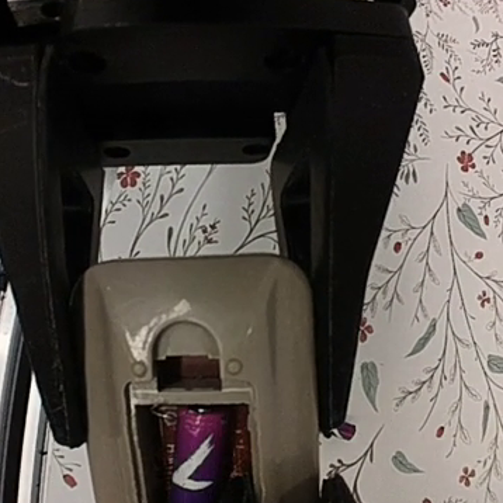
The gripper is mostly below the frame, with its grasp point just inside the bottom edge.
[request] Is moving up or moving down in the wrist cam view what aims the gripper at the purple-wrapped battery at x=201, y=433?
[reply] Up
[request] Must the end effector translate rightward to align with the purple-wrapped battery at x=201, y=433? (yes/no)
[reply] No
